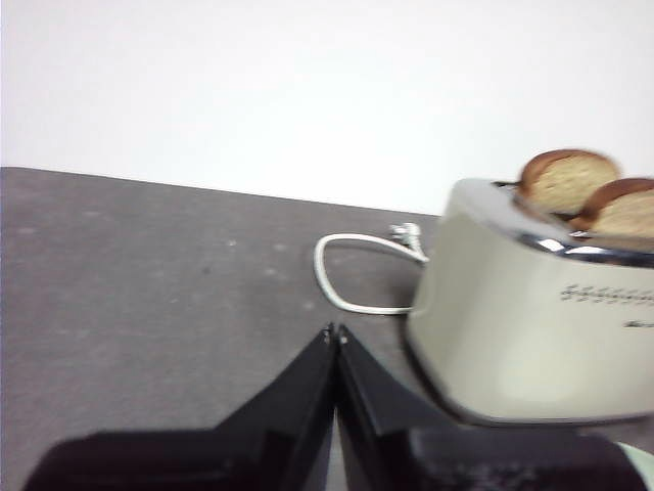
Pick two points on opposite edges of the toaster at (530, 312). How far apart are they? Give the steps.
Physical size ≈ 18.4 cm
Edge pixels: (530, 204), (530, 422)
Size in pixels = 422 - 204 = 218 px
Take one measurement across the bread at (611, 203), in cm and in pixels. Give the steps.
Physical size ≈ 3.8 cm
Edge pixels: (611, 182), (611, 233)
Size in pixels = 233 - 182 = 51 px
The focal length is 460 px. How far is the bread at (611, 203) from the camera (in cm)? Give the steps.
Distance = focal length · physical size / size in pixels = 460 · 3.8 / 51 = 34.3 cm
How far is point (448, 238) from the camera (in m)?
0.410
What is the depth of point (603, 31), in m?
0.793
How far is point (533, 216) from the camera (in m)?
0.365
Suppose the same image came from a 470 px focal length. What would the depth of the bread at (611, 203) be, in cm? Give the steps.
Distance = focal length · physical size / size in pixels = 470 · 3.8 / 51 = 35.0 cm
